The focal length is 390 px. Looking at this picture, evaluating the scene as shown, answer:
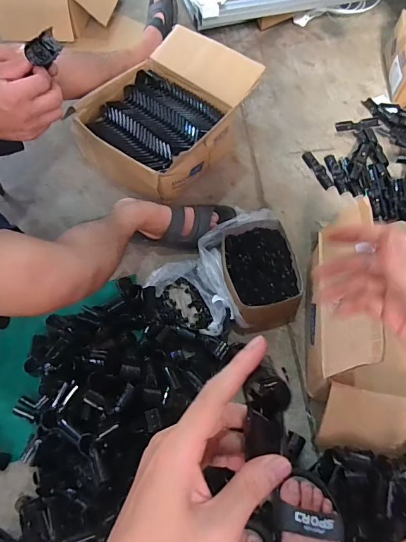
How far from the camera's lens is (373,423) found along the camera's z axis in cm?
70.3

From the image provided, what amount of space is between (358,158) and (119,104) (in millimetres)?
657

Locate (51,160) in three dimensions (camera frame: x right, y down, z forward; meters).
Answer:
(-0.421, -0.306, 1.055)

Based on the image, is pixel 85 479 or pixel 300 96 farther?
pixel 300 96

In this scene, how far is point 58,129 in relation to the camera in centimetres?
107.2

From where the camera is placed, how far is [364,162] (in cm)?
102.7

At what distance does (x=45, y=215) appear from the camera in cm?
99.4

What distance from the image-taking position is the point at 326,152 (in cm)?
106.4

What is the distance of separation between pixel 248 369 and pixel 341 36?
4.655 ft

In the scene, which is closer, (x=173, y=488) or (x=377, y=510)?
(x=173, y=488)

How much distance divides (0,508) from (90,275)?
48.7 centimetres

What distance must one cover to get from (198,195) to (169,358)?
452mm

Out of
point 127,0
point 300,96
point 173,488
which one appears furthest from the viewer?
point 127,0

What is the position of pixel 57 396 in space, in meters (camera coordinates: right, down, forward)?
(-0.246, 0.209, 0.661)

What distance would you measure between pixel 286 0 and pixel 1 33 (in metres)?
0.909

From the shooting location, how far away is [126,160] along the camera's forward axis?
0.918m

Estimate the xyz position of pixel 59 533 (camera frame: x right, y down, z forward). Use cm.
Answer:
(-22.4, 40.6, 62.2)

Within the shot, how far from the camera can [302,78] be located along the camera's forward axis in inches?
47.91

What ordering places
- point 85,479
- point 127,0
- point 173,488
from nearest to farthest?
point 173,488 < point 85,479 < point 127,0

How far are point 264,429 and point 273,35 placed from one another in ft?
4.568

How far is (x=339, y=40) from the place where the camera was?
1.290m

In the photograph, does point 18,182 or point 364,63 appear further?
point 364,63

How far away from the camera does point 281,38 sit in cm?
130.3
